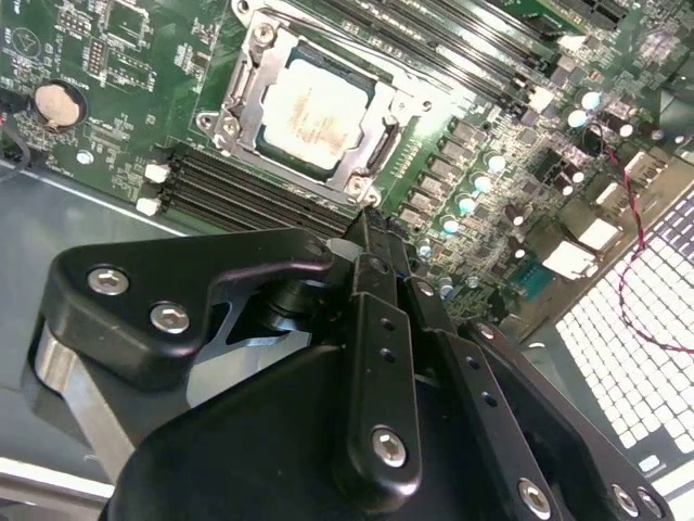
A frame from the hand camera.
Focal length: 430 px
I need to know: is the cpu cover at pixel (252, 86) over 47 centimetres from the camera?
No
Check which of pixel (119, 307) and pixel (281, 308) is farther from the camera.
pixel (281, 308)
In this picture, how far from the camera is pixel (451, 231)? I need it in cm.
23.6
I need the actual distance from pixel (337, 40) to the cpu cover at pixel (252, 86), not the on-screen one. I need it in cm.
4.4
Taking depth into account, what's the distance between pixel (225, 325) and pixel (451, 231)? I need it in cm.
16.9
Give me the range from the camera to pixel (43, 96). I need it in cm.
20.2
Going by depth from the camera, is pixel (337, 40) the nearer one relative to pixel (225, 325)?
No
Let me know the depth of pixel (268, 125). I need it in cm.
20.7
